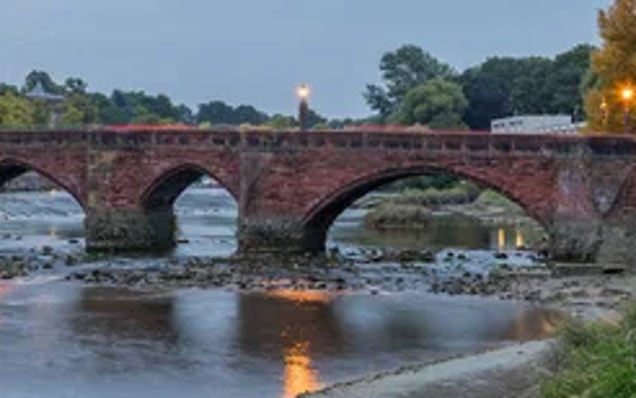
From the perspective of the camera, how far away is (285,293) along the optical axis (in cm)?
4361

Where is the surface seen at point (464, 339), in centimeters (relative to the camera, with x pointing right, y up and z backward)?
(394, -383, -3277)

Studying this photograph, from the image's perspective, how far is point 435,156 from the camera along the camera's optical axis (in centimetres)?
5817

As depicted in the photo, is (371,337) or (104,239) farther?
(104,239)

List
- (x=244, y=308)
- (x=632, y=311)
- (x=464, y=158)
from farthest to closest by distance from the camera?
(x=464, y=158), (x=244, y=308), (x=632, y=311)

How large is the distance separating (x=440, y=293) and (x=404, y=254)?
14.7 m

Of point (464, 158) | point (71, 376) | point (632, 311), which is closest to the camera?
point (632, 311)

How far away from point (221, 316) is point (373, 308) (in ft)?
17.2

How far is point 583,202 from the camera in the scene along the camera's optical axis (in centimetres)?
5439

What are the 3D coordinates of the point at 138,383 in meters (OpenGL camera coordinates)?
(-3.90, -4.02, -25.73)

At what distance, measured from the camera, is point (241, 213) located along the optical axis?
62.1 m

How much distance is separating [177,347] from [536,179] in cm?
2855

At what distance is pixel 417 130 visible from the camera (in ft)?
201

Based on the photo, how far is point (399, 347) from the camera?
31439 mm

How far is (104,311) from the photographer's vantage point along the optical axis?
3824 centimetres

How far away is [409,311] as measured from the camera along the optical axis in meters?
38.8

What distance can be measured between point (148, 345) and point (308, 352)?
4.38 m

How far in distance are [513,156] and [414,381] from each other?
34.5m

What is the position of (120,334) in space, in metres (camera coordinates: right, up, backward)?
(-5.56, -3.81, -33.26)

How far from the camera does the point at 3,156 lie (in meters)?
67.4

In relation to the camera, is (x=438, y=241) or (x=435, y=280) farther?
(x=438, y=241)

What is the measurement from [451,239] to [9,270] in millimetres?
30639

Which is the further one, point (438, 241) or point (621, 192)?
point (438, 241)
